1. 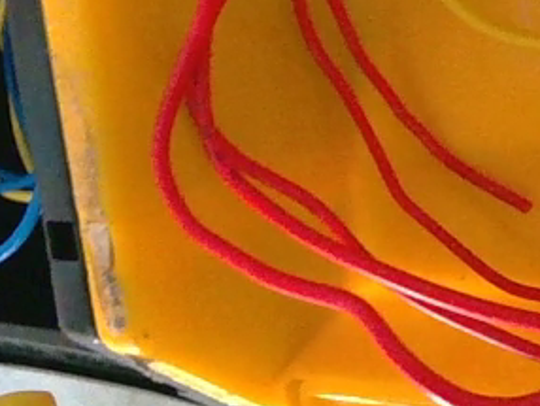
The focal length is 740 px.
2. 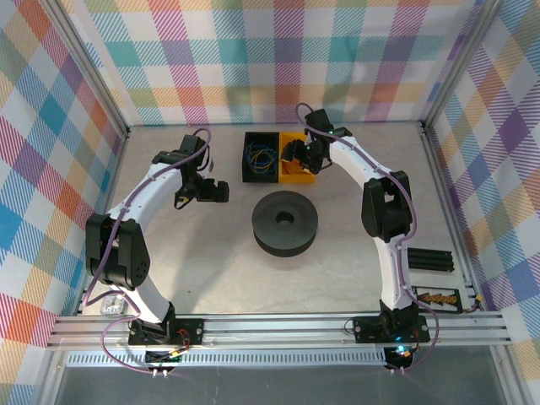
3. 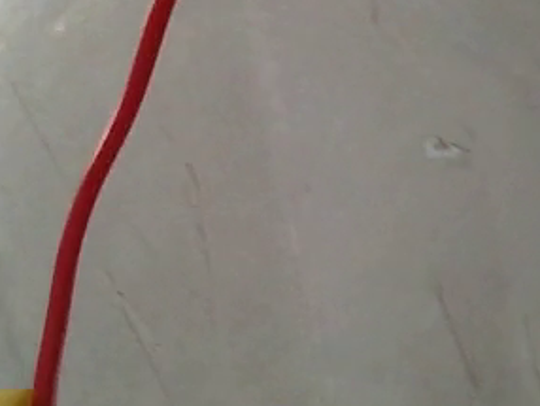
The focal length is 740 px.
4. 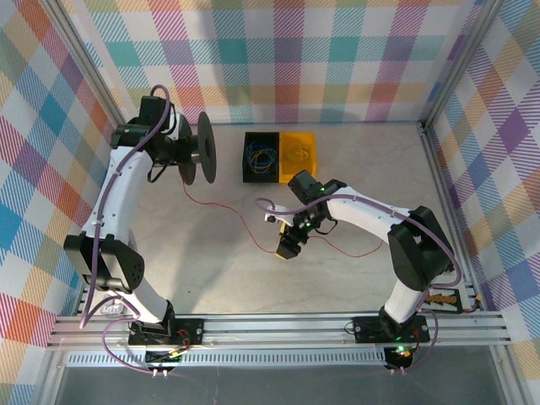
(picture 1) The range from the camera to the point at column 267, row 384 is 5.7 in.
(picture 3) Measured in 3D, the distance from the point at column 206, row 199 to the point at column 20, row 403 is 4.8 in.
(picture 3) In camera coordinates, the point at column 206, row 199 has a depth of 8.2 in.
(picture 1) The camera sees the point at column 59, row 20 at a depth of 4.5 in.
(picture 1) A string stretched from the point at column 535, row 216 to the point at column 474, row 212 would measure 0.5 in.
